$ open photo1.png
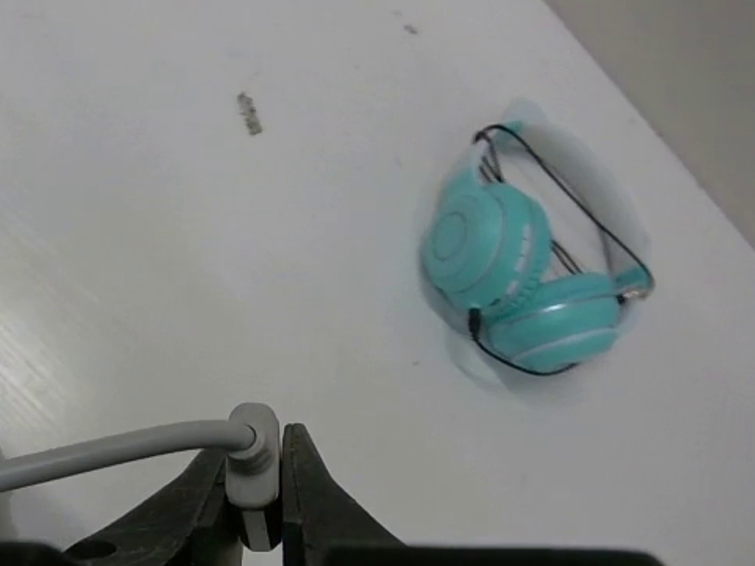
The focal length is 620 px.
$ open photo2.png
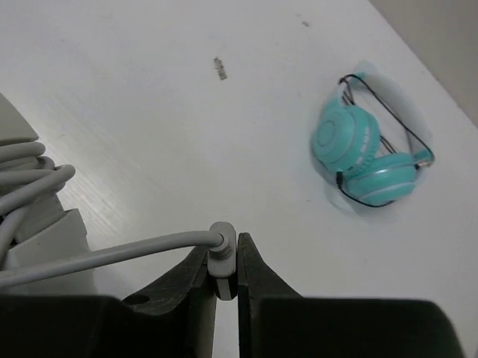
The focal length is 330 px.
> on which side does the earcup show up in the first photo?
right
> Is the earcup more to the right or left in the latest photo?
right
